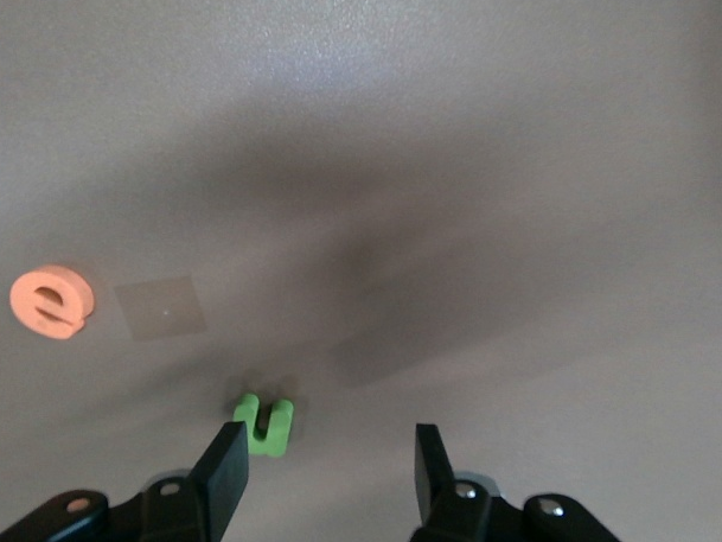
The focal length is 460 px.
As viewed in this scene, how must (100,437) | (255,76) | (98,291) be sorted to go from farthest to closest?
(100,437), (98,291), (255,76)

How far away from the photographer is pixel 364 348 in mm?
182

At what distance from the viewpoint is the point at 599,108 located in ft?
0.501

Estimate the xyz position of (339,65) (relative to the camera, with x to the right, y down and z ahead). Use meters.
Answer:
(-0.007, -0.066, 0.147)

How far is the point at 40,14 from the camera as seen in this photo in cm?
14.1

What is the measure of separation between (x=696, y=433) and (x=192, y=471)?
0.210 metres

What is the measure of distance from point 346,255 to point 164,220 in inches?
2.61

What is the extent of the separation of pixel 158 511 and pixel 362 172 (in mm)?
115

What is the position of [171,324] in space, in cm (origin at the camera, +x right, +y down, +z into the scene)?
(-7.4, 2.1, 17.8)

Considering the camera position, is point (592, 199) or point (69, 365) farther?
point (69, 365)

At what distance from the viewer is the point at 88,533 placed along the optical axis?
9.9 cm

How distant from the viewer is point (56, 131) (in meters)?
0.153

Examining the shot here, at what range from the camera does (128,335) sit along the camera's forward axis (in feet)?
0.588

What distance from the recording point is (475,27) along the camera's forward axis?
14.4cm

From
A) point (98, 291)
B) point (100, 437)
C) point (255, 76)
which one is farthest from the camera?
point (100, 437)

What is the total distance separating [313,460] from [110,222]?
12.8 cm

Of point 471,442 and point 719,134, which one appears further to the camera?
point 471,442

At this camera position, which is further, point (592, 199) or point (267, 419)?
point (267, 419)

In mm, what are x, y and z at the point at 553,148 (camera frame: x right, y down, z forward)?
(66, -42, 157)

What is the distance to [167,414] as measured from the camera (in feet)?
0.631

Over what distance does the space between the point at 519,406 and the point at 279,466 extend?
0.356 ft

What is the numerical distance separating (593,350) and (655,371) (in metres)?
0.030

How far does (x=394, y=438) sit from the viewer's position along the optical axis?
198mm
